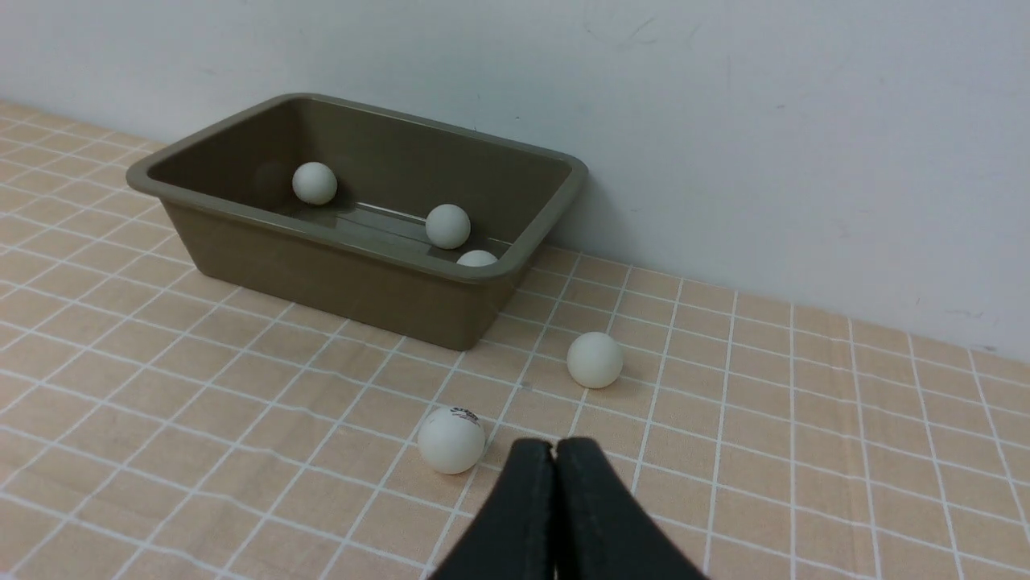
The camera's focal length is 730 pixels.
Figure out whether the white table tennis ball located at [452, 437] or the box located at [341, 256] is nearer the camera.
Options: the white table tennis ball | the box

the white table tennis ball

